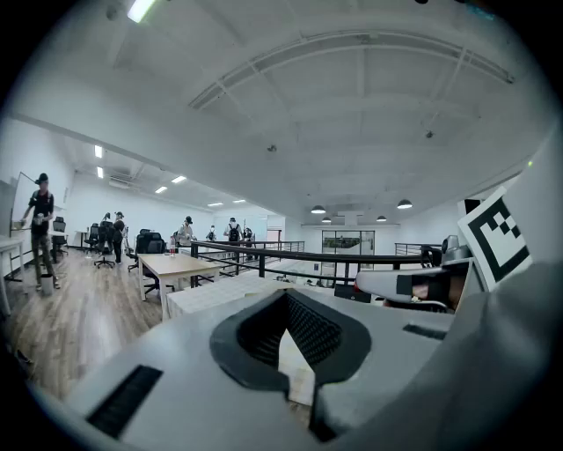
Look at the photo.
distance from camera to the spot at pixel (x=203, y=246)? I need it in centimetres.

196.9 centimetres

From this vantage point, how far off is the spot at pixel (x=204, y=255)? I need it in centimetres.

224.5 centimetres

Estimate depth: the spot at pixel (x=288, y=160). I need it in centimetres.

389.5 centimetres

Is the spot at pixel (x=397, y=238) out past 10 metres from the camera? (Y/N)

N

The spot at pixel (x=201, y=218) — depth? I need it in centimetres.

679.6 centimetres

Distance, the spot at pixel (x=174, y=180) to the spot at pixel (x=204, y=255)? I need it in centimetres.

315.7 centimetres

